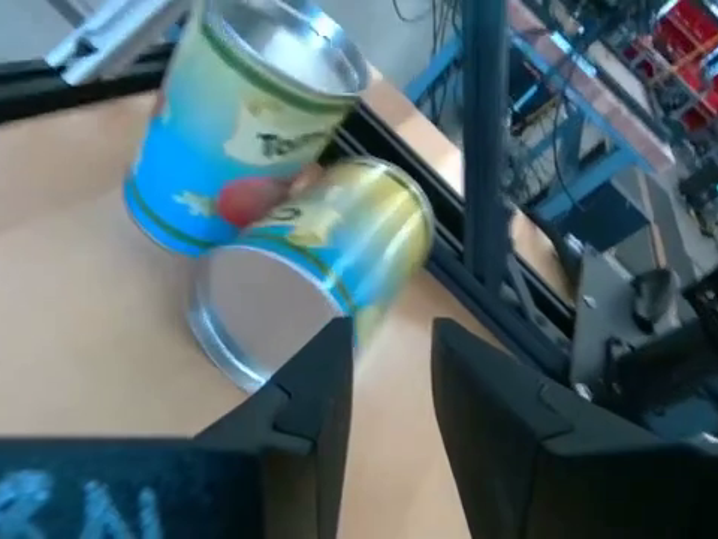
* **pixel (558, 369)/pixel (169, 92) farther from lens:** pixel (558, 369)
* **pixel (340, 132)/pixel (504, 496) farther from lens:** pixel (340, 132)
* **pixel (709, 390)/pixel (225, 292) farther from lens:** pixel (709, 390)
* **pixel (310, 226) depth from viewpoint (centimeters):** 16.6
